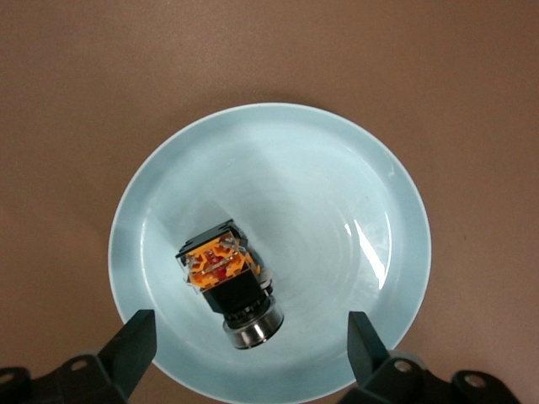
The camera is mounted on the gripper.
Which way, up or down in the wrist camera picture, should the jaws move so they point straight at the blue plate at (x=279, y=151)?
Up.
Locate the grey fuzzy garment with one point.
Not visible.
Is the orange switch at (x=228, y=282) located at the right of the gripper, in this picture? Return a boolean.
False
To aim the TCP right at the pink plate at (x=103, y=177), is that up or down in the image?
Not in view.
